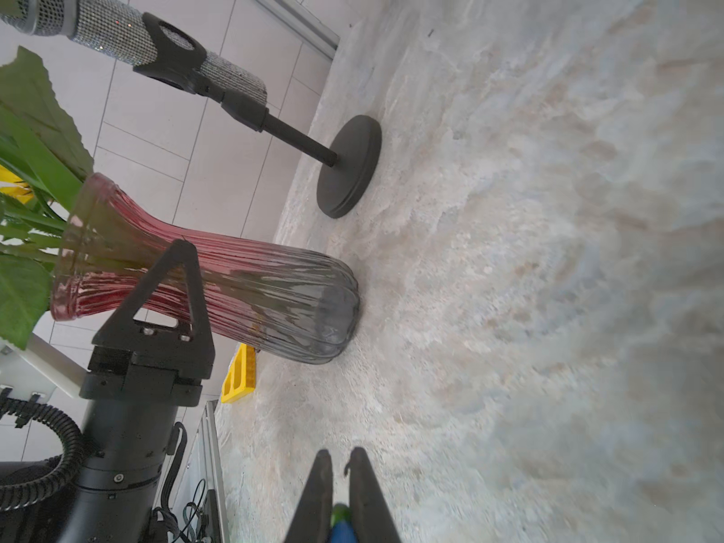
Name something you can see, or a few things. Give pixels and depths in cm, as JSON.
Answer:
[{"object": "pink vase", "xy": [271, 292], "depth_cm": 24.9}]

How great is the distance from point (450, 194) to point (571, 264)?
4.02 inches

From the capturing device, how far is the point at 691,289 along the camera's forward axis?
0.125 m

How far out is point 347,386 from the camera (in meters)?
0.282

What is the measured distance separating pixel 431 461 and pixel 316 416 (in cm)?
15.1

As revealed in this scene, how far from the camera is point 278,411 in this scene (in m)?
0.385

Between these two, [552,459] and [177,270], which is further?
[177,270]

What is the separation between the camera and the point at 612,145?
161mm

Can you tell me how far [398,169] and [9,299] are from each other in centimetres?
29.4

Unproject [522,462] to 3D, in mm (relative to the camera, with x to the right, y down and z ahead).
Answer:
(80, 89, 154)

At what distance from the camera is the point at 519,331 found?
172 mm

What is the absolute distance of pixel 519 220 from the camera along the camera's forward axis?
0.623 ft

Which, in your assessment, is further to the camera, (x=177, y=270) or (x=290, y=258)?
(x=290, y=258)

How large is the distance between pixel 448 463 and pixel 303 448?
18.5cm

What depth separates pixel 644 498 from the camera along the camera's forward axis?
0.391ft

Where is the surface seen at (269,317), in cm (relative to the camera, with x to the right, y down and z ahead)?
(-7.9, 3.7, 25.2)

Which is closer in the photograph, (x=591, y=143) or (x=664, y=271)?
(x=664, y=271)

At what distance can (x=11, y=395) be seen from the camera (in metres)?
0.167
